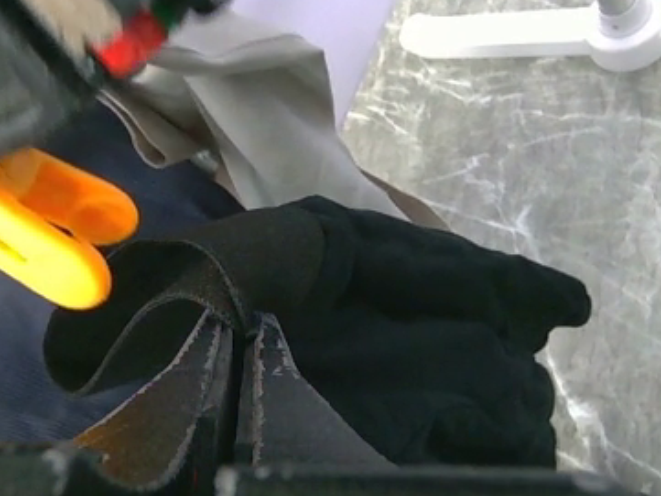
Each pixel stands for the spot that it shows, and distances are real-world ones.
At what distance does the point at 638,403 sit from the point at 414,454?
0.30 metres

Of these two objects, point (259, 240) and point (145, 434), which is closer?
point (145, 434)

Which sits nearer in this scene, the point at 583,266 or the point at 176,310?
the point at 176,310

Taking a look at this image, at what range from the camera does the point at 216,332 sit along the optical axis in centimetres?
12.4

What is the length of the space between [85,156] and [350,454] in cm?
21.6

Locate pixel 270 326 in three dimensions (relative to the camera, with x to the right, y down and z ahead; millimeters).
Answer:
(-11, 14, 129)

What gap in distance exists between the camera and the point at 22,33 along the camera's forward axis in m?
0.07

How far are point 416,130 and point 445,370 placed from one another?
1.400 feet

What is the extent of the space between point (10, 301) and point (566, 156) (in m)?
0.40

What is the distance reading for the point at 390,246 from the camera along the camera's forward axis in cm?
20.3

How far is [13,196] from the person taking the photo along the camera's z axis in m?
0.12

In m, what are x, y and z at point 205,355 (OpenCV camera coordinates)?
(-0.019, 0.017, 0.111)

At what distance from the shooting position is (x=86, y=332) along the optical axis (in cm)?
17.8

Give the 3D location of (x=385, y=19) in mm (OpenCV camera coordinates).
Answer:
(51, -218, 686)

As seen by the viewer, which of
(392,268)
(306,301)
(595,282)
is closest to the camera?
(306,301)

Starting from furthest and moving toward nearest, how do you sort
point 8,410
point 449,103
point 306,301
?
point 449,103 → point 8,410 → point 306,301

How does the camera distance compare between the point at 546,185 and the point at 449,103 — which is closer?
the point at 546,185

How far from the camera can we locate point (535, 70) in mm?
567

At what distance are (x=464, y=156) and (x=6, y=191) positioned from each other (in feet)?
1.57

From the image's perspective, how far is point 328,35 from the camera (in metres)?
0.64

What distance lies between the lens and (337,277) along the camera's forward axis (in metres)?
0.18

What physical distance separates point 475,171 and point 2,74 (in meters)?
0.49

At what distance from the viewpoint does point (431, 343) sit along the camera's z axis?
0.20 m
